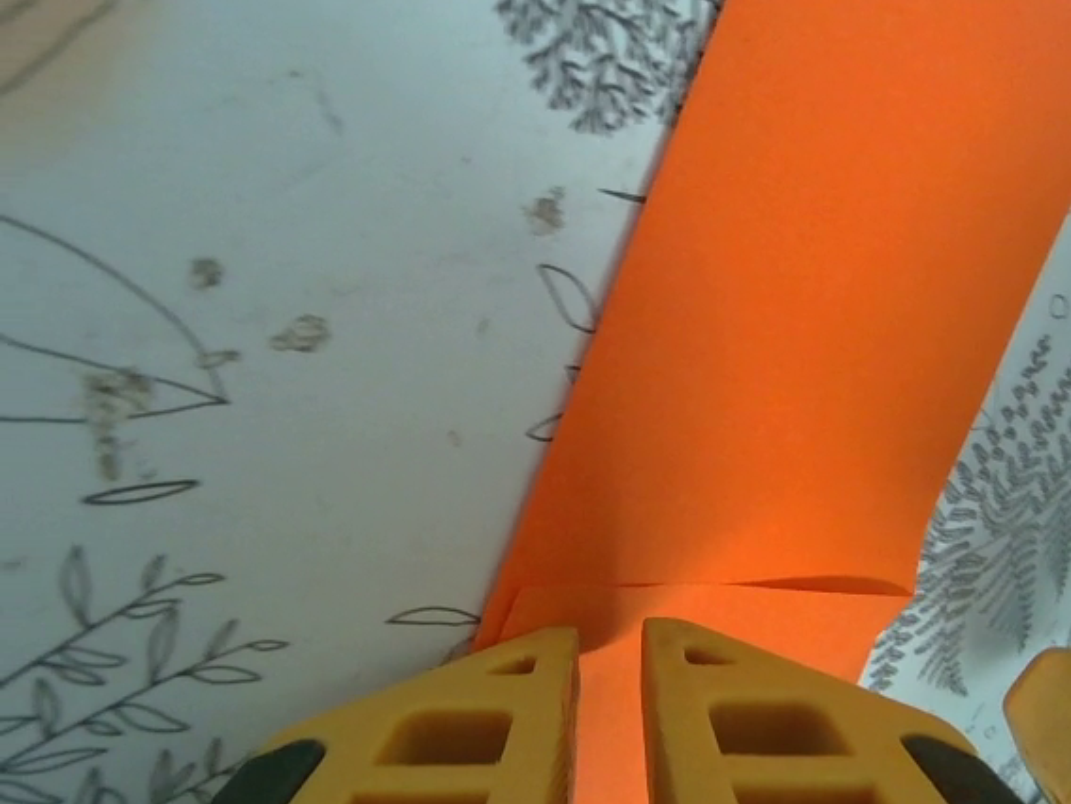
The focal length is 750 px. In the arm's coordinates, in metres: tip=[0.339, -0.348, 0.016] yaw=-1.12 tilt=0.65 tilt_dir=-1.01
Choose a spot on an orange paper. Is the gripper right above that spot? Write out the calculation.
Orange paper: at (894, 117)
Spot straight below the gripper: (592, 641)
Error right in the image ≈ 0.052 m
Error up in the image ≈ 0.061 m
Image right, in the arm's axes = (cos(yaw), sin(yaw)) = (cos(-1.12), sin(-1.12)) = (0.436, -0.900)
Image up, in the arm's axes = (-sin(yaw), cos(yaw)) = (0.900, 0.436)
Move = error right · image right + error up · image up = 0.052 · (0.436, -0.900) + 0.061 · (0.900, 0.436) = (0.078, -0.020) m
New position = tip + move = (0.339, -0.348) + (0.078, -0.020) = (0.417, -0.368) m
Distance to move = √(0.078² + (-0.020)²) = 0.081 m
Lined up (within 0.02 m)? 0.081 ≥ 0.02, so no
